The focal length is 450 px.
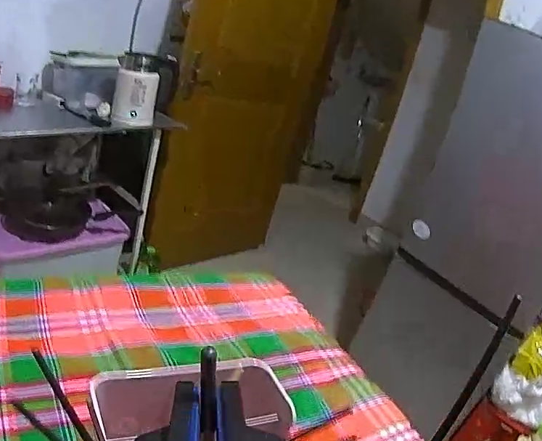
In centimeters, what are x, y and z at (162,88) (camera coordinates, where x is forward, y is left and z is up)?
(143.1, 35.3, 45.0)

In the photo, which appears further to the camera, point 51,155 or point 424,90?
point 424,90

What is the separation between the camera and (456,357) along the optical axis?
1.225m

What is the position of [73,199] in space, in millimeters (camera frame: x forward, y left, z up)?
(1496, 704, 89)

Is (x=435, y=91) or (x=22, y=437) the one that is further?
(x=435, y=91)

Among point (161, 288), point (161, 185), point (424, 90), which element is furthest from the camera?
point (424, 90)

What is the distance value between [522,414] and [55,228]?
1678 millimetres

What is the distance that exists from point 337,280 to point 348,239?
2.106 ft

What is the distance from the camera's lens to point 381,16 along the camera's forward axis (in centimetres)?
341.0

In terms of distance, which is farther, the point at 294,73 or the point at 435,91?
the point at 435,91

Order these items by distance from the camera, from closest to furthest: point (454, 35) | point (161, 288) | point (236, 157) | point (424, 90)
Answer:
point (161, 288) < point (236, 157) < point (454, 35) < point (424, 90)

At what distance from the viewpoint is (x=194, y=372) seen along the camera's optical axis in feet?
1.083

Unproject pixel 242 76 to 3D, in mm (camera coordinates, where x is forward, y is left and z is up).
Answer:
(1805, 105, 604)

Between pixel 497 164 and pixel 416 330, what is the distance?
56.1cm

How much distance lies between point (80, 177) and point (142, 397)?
151.9 cm

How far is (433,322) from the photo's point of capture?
4.196 feet

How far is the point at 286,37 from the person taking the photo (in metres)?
1.887

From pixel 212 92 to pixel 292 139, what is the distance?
64.8cm

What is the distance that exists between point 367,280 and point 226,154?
116.8 cm

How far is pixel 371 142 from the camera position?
162.72 inches

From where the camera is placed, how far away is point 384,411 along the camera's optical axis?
0.533 meters

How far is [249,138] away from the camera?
2014 millimetres

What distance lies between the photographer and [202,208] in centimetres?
197.0
